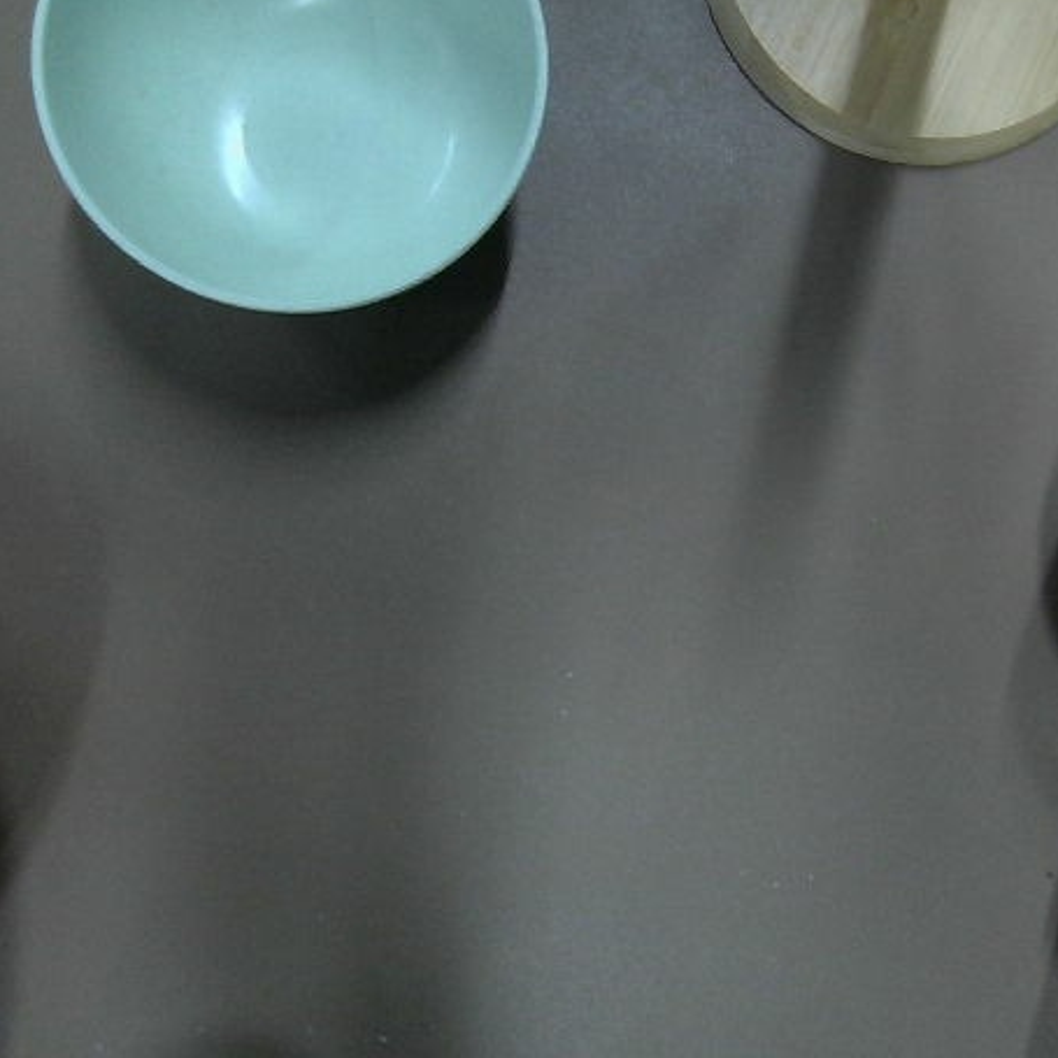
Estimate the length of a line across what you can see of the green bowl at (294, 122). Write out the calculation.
Physical span ≈ 12.9 cm
Edges: (43, 126), (538, 126)
Span in pixels = 538 - 43 = 495 px
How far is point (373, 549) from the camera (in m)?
0.338
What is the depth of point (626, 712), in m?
0.343
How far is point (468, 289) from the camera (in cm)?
34.3
